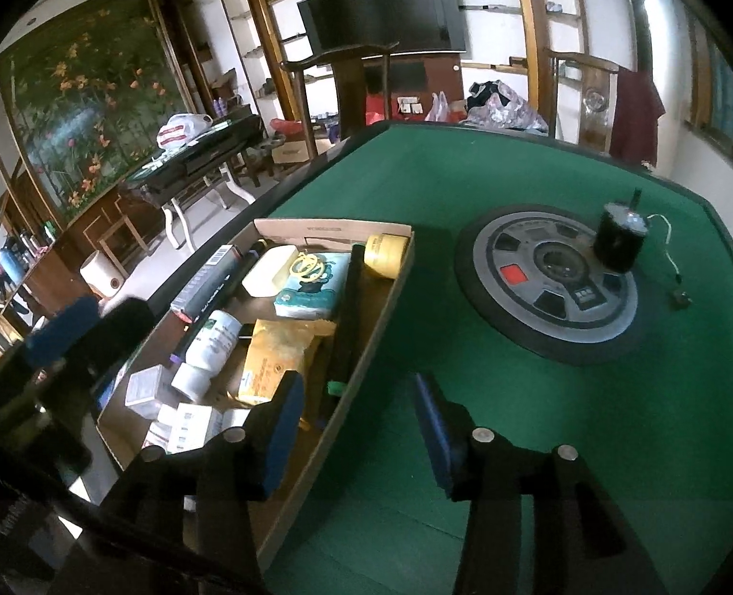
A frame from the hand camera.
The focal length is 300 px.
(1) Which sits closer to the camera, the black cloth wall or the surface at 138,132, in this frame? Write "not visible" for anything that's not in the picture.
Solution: not visible
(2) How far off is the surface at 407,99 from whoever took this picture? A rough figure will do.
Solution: Approx. 1867mm
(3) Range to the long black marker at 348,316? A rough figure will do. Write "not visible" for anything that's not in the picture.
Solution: Approx. 211mm
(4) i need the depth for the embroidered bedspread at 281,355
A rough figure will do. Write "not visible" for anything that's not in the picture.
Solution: not visible
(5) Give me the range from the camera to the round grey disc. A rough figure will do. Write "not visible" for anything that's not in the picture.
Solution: Approx. 234mm
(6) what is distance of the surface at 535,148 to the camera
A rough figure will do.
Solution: Approx. 444mm
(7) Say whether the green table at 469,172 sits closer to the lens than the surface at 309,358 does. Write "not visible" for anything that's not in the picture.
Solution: No
